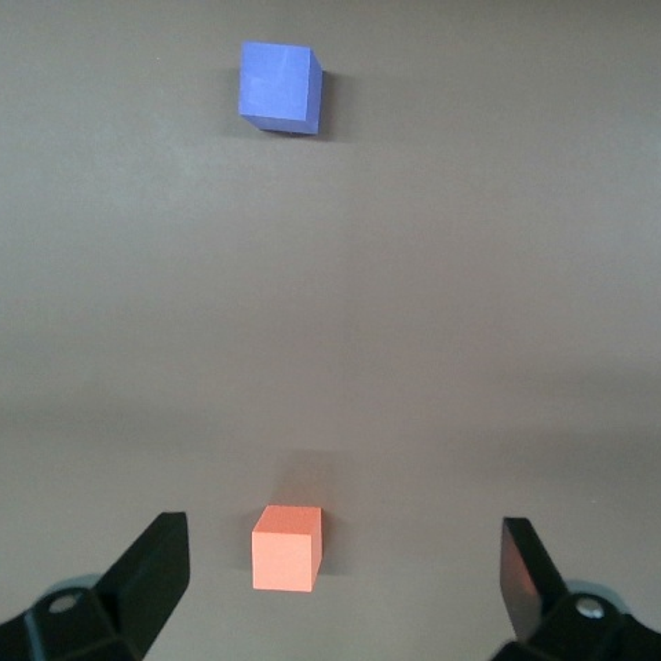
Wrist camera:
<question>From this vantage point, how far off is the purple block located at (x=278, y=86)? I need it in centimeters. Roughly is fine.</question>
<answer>45</answer>
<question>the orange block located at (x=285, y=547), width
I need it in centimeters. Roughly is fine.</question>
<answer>7</answer>
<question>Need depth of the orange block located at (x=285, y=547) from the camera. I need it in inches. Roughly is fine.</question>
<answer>21</answer>
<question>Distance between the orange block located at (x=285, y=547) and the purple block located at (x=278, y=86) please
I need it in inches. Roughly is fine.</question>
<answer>17</answer>
